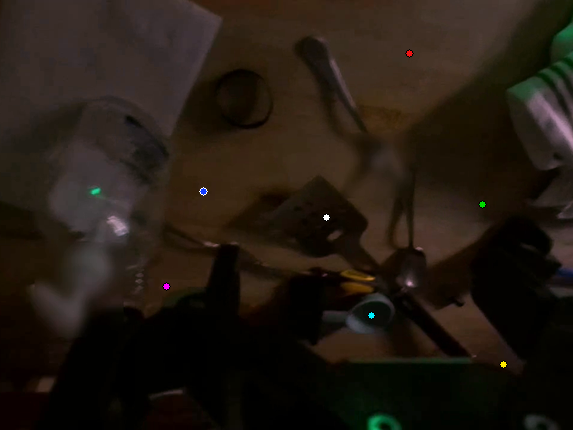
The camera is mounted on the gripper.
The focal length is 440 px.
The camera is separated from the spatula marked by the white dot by 56 cm.
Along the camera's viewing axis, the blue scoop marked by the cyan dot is 66 cm out.
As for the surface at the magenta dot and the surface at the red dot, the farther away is the surface at the magenta dot.
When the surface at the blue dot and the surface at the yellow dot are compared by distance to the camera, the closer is the surface at the blue dot.
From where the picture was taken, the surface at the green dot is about 60 cm away.
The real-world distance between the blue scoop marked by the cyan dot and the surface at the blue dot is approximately 32 cm.
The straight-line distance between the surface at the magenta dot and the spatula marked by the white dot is 24 cm.
